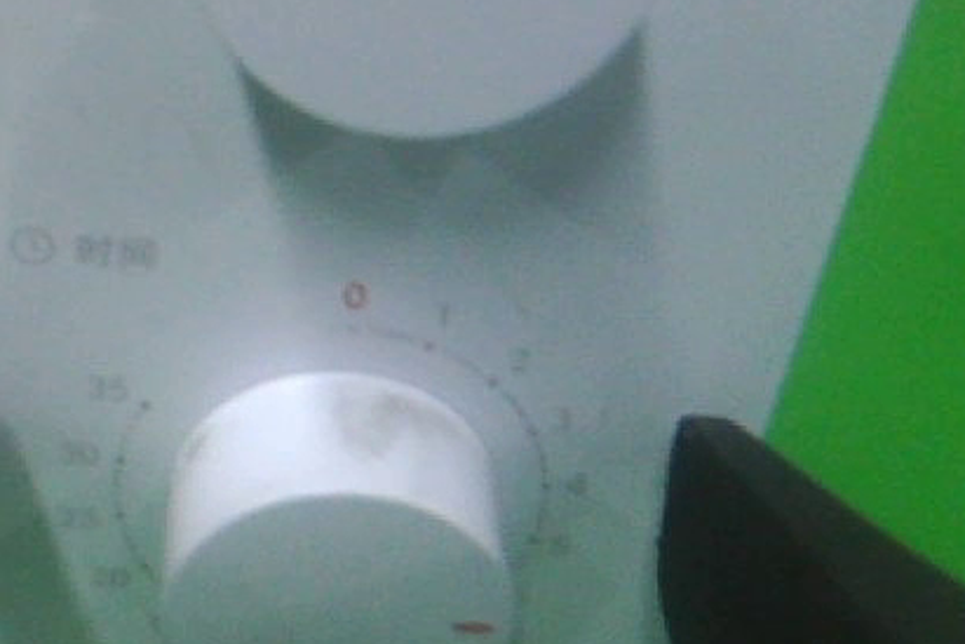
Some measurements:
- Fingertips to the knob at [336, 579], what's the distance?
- 0.009 m
